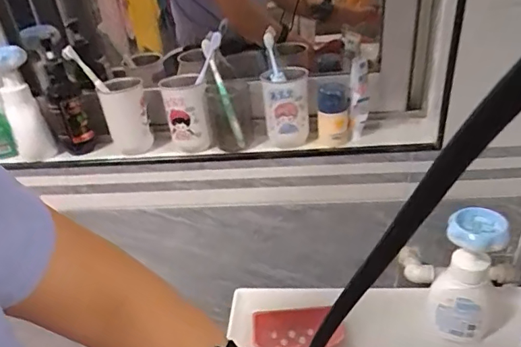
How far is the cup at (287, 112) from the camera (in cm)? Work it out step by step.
Edges: (285, 66), (286, 148)
Physical size ≈ 14.1 cm
Apparent size = √((286 − 285)² + (148 − 66)²) = 82 px
Focal length ≈ 460 px
Distance = focal length × physical size ÷ apparent size = 460 × 14.1 ÷ 82 = 79.1 cm
